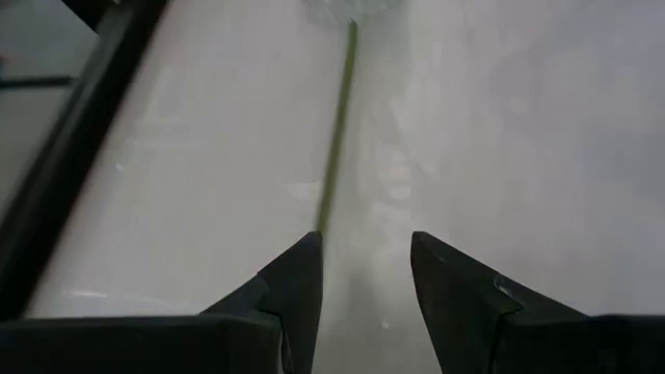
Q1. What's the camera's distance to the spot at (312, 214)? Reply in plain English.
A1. The spot at (312, 214) sits 15.2 cm from the camera.

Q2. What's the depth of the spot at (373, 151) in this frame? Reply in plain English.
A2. In this image, the depth of the spot at (373, 151) is roughly 15.6 cm.

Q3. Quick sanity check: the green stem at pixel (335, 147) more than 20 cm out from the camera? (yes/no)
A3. No

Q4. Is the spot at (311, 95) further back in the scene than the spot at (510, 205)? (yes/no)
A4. Yes

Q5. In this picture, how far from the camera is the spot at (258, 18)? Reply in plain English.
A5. From the viewpoint of this photo, the spot at (258, 18) is 21.1 cm away.

